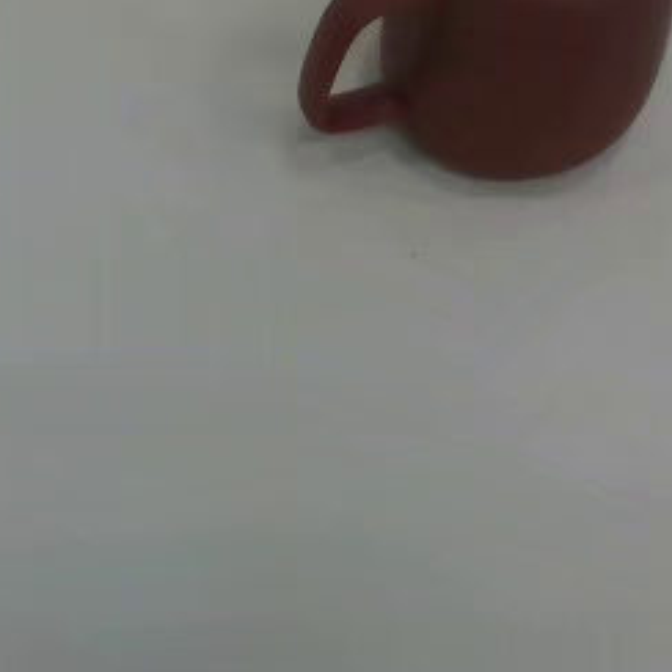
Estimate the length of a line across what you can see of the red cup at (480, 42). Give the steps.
True size ≈ 11.0 cm
Edge pixels: (312, 42), (665, 42)
Size in pixels = 665 - 312 = 353 px
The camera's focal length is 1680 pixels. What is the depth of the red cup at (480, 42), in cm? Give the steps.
Distance from the camera = focal length · true size / size in pixels = 1680 · 11.0 / 353 = 52.4 cm
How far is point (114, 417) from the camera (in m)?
0.538
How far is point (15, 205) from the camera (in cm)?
57.4
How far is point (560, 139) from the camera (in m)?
0.551
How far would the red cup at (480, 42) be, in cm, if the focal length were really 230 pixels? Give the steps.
Distance from the camera = focal length · true size / size in pixels = 230 · 11.0 / 353 = 7.2 cm
